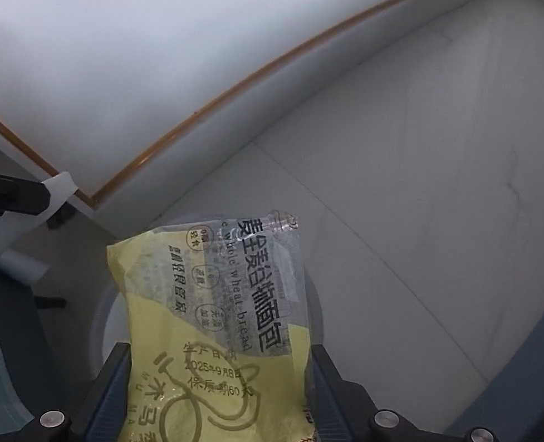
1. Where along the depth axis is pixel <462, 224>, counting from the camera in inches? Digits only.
18
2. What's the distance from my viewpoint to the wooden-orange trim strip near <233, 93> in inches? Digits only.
20
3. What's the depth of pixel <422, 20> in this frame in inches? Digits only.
26
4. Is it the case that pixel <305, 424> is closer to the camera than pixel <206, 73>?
Yes
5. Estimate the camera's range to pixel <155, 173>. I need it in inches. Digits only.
20
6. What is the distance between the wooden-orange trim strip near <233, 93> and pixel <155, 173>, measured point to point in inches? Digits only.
7
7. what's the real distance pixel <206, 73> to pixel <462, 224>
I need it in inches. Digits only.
17
